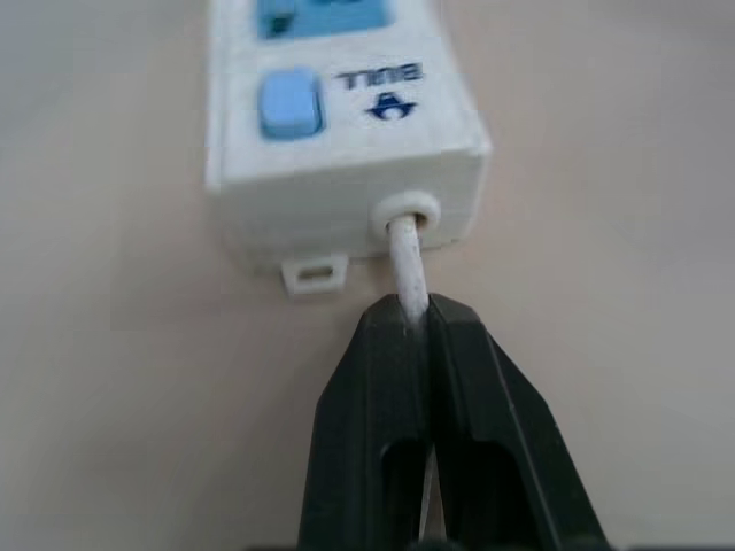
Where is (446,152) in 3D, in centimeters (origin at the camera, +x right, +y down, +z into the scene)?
(1.5, -2.5, 8.9)

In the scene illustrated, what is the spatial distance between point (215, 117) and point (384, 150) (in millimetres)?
39

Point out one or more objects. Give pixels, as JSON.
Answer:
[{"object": "thin white cable", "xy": [408, 258]}]

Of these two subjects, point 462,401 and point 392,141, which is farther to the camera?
point 392,141

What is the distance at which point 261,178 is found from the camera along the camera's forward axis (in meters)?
0.087

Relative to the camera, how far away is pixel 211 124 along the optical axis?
0.320 ft

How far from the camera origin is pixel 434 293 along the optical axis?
0.107 m

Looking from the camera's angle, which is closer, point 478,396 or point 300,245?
point 478,396

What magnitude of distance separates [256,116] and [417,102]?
1.34 inches

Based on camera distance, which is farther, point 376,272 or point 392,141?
point 376,272

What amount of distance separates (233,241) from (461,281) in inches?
2.09

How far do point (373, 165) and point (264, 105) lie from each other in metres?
0.027

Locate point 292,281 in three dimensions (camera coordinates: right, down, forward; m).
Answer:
(-0.018, 0.001, 0.107)

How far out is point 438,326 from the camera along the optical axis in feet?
0.260

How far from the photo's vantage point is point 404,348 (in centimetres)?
7.3

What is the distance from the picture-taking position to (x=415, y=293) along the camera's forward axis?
92 mm

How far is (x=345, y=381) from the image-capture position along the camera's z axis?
0.225 feet

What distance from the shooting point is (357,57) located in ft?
0.339
